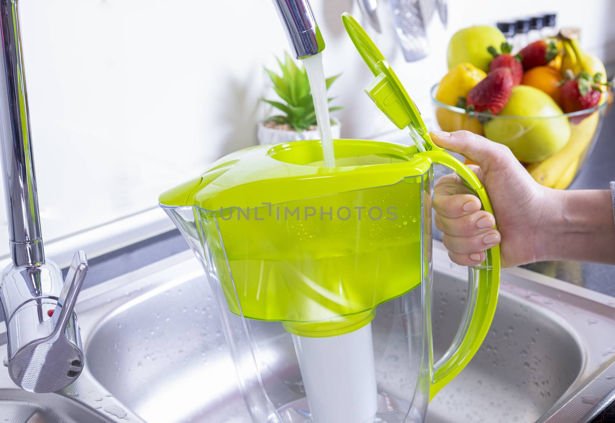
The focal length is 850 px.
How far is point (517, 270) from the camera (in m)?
0.846
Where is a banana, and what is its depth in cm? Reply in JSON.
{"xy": [565, 154], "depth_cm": 96.0}
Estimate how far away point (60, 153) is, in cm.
84.4
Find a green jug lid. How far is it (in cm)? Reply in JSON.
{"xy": [386, 84], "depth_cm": 64.1}
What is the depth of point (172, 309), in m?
0.832
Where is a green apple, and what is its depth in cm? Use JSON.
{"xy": [529, 125], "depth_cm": 92.1}
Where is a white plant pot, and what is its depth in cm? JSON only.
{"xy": [292, 135], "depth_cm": 93.9}
